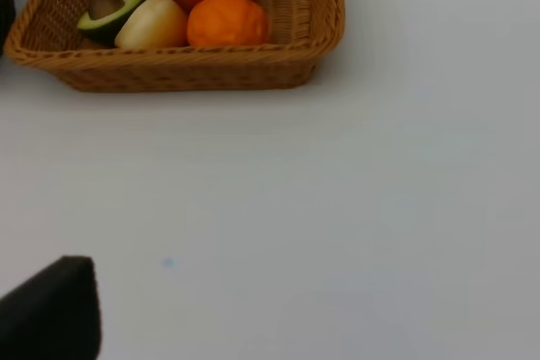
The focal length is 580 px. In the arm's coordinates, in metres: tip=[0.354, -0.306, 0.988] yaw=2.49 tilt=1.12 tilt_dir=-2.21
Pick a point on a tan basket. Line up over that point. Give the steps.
Tan basket: at (175, 64)
Going straight down, the gripper lands: below the image
Gap right in the image ≈ -0.115 m
Gap up in the image ≈ 0.299 m
Image right, in the arm's axes = (cos(yaw), sin(yaw)) = (cos(2.49), sin(2.49)) = (-0.795, 0.606)
Image up, in the arm's axes = (-sin(yaw), cos(yaw)) = (-0.606, -0.795)
Move = gap right · image right + gap up · image up = -0.115 · (-0.795, 0.606) + 0.299 · (-0.606, -0.795) = (-0.090, -0.307) m
Goal = tip + move = (0.354, -0.306) + (-0.090, -0.307) = (0.264, -0.613) m
Length of the move = √((-0.090)² + (-0.307)²) = 0.320 m
Lined up before moving (within 0.02 m)? 0.320 ≥ 0.02, so no
